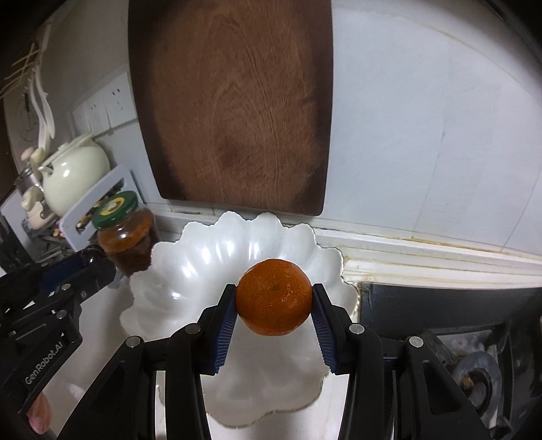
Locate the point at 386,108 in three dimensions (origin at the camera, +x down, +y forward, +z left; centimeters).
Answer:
(-13.9, 17.9, -12.6)

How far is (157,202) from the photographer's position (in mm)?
380

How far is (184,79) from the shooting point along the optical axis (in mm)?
180

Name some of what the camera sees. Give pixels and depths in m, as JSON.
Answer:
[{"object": "orange mandarin", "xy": [273, 296], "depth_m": 0.099}]

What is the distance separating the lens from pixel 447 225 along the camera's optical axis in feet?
0.82

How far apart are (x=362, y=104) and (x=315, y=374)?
287 mm

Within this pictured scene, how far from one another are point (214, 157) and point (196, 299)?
0.650ft

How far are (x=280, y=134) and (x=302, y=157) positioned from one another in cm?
3.6

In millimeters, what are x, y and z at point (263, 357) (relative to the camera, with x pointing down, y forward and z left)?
(147, 214, 12)

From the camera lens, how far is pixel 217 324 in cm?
7.7

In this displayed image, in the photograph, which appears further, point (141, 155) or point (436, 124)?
point (141, 155)

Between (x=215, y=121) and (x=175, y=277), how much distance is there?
0.730ft

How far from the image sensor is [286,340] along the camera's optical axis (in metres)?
0.23

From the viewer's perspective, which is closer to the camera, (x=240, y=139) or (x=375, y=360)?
(x=375, y=360)

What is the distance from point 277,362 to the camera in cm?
20.7

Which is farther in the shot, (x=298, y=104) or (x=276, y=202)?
(x=276, y=202)

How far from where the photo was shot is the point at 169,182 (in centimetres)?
29.3

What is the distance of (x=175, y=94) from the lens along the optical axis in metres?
0.19
